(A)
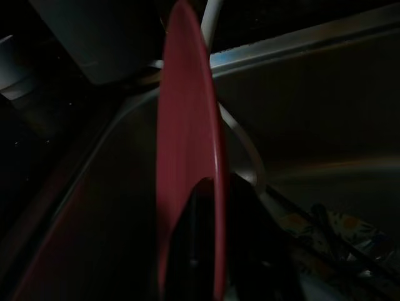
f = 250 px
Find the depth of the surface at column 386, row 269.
267 mm
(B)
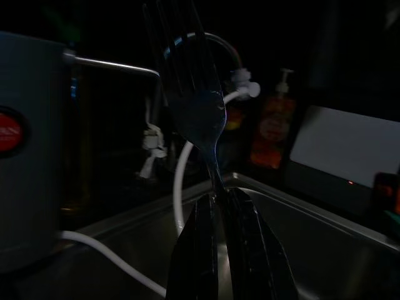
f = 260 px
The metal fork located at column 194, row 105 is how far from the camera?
112 mm
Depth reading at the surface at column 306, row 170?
778 mm
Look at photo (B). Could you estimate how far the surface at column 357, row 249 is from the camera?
520 mm
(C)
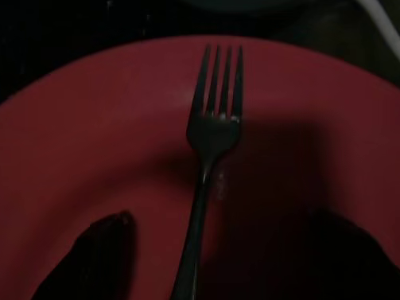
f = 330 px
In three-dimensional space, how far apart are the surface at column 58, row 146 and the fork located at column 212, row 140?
60 mm
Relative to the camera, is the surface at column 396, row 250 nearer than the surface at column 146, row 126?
Yes
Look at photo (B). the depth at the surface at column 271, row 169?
736 mm
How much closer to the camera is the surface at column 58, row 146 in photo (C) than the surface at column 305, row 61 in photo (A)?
157 mm
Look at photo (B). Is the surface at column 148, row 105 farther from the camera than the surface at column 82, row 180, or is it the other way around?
The surface at column 148, row 105
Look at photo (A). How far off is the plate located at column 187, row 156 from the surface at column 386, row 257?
265 mm
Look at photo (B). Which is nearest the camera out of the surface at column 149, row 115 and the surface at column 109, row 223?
The surface at column 109, row 223
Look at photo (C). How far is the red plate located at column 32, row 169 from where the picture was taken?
118 mm
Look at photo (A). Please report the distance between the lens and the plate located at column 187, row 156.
164 mm
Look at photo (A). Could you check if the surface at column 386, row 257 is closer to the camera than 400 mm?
Yes
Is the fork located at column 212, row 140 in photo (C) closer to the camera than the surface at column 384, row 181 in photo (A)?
Yes
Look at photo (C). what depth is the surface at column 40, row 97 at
130 mm
